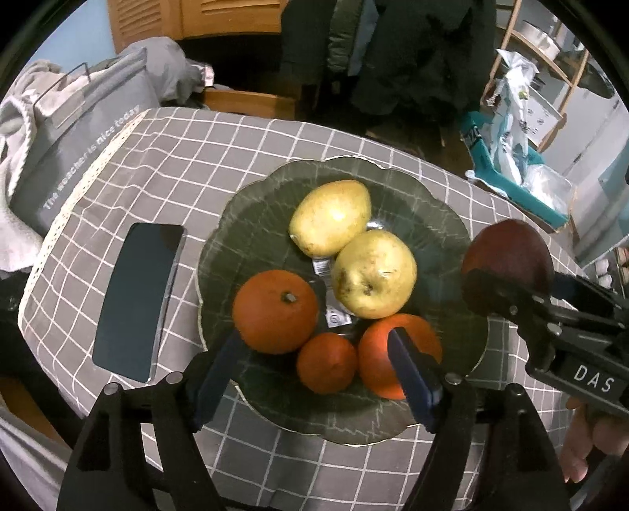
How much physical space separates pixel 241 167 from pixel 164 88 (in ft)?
1.508

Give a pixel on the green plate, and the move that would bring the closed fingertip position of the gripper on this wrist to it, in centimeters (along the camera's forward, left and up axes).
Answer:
[251,220], offset (8.0, 5.5, 7.5)

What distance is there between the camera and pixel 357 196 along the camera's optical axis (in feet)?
0.634

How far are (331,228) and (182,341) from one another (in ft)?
0.518

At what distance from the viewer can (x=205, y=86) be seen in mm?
563

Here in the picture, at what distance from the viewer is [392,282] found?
0.153 meters

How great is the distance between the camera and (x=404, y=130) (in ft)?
2.343

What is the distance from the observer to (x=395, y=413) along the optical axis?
159 mm

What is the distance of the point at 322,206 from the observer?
18.5cm

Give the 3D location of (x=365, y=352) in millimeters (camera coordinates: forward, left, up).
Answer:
(156, -36, -60)

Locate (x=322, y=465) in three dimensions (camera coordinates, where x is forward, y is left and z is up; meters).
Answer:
(0.140, -0.008, -0.157)

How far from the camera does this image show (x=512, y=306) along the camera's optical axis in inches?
3.23

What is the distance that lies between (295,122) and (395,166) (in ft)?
0.466

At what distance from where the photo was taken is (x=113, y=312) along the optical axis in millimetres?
167

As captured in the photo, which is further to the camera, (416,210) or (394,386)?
(416,210)

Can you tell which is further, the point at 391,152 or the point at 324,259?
the point at 391,152

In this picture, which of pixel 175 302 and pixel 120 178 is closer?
pixel 175 302

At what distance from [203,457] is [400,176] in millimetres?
310
